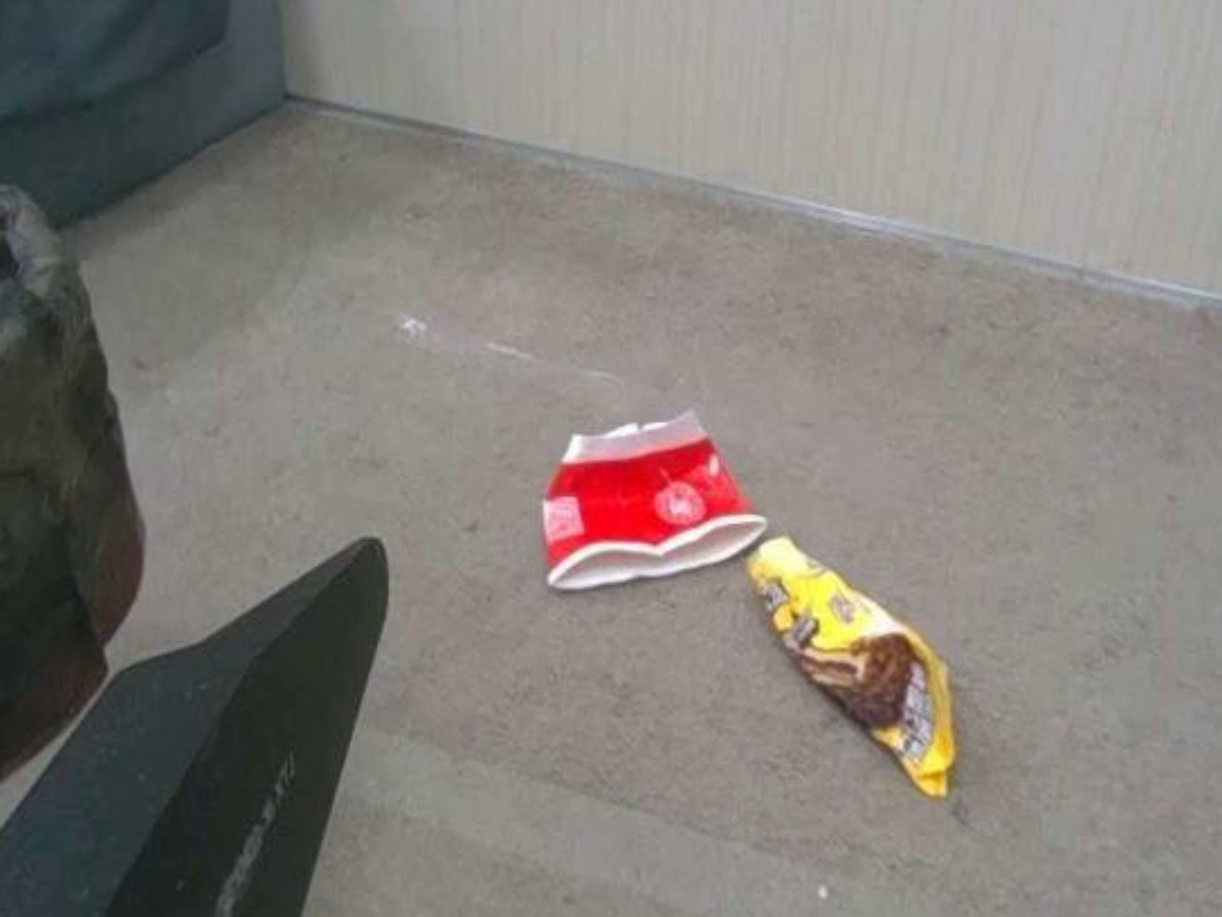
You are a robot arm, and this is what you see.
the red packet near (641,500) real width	15.2 centimeters
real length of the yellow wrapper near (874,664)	18.8 centimeters
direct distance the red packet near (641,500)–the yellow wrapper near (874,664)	22.1 centimeters
